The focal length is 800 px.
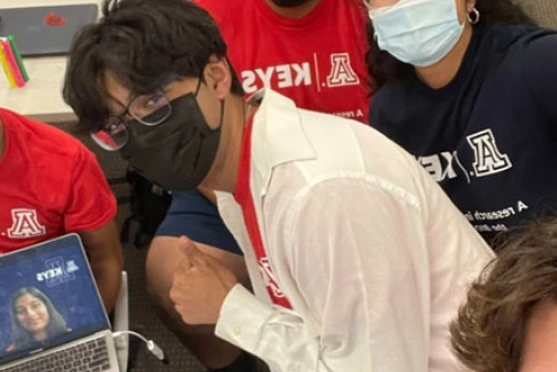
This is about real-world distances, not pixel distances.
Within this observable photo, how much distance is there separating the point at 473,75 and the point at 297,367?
2.49 feet

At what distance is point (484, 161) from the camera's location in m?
1.68

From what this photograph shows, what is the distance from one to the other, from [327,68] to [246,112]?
2.43ft

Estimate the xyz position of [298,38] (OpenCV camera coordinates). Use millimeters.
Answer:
(52, -384, 2128)

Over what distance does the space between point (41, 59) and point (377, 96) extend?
107 centimetres

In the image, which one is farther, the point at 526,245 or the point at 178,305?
the point at 178,305

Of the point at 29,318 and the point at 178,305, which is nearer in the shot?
the point at 178,305

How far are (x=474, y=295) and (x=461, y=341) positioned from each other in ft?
0.25

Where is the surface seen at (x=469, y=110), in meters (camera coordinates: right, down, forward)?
(0.40, -0.15, 1.69)

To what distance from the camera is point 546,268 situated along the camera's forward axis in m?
0.89

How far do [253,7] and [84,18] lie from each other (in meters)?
0.63

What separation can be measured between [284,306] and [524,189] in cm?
57

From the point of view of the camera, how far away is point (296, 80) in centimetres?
214

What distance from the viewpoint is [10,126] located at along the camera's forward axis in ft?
6.33

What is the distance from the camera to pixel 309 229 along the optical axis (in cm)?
111

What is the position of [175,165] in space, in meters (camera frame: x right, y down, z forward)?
(-0.18, -0.04, 1.42)

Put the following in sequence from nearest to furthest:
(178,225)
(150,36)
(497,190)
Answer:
1. (150,36)
2. (497,190)
3. (178,225)

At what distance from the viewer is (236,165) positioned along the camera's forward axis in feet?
4.68

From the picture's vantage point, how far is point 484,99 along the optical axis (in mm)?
1657

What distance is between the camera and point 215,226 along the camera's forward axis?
214 centimetres

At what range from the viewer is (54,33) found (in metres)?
2.44

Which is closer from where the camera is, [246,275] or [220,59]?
[220,59]

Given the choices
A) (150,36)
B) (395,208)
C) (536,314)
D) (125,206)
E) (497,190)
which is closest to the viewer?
(536,314)
